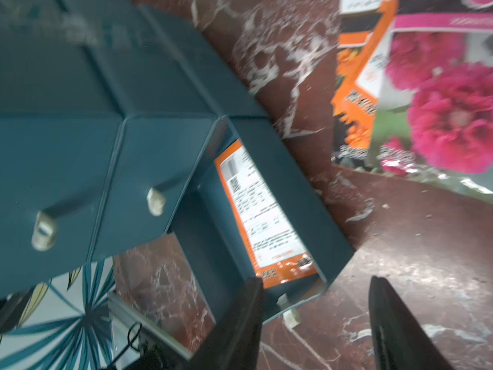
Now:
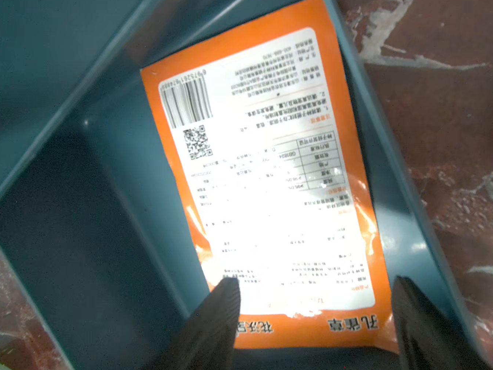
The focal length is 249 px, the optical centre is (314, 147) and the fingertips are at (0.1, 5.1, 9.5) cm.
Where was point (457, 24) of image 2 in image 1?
[310, 116]
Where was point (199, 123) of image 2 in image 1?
[234, 176]
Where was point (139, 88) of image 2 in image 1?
[214, 168]
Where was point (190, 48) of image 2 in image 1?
[227, 148]
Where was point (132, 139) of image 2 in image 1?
[213, 192]
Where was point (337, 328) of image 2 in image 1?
[298, 267]
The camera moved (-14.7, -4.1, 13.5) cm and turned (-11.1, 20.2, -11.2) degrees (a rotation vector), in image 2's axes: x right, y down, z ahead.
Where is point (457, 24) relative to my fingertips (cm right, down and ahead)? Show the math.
Same point in image 1: (310, 116)
Lens distortion: small
Corrected for the turn = (310, 116) rotated by (11.1, -20.2, 11.2) degrees = (228, 51)
Shift in x = 228 - 457 = -229 px
Pixels from centre = 228 - 314 = -86 px
Depth = (focal length * move right - pixels from centre * move ahead) / shift = (249 * (-14.7) - (-86) * 13.5) / (-229) = (-3660.3 - (-1161)) / (-229) = -2499.3 / (-229) = 10.9 cm
Right of the camera: about 6.3 cm
Down from the camera: about -5.0 cm
From the fingertips = (right, down, depth) - fingertips = (6.3, -5.0, 10.9) - (0.1, 5.1, 9.5) = (6.2, -10.1, 1.4) cm
Would closing now pinch that exact spot? no
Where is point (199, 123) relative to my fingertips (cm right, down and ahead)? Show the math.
Same point in image 1: (234, 176)
Lens distortion: small
Corrected for the turn = (234, 176) rotated by (11.1, -20.2, 11.2) degrees = (119, 99)
Shift in x = 119 - 199 = -80 px
Pixels from centre = 119 - 314 = -195 px
Depth = (focal length * move right - pixels from centre * move ahead) / shift = (249 * (-14.7) - (-195) * 13.5) / (-80) = (-3660.3 - (-2632.5)) / (-80) = -1027.8 / (-80) = 12.8 cm
Right of the camera = (x - centre x) * depth / focal length = (199 - 314) * 12.8 / 249 = -5.9 cm
Down from the camera = (y - centre y) * depth / focal length = (123 - 147) * 12.8 / 249 = -1.2 cm
From the fingertips = (right, down, depth) - fingertips = (-5.9, -1.2, 12.8) - (0.1, 5.1, 9.5) = (-6.0, -6.3, 3.3) cm
Would closing now pinch that exact spot? no
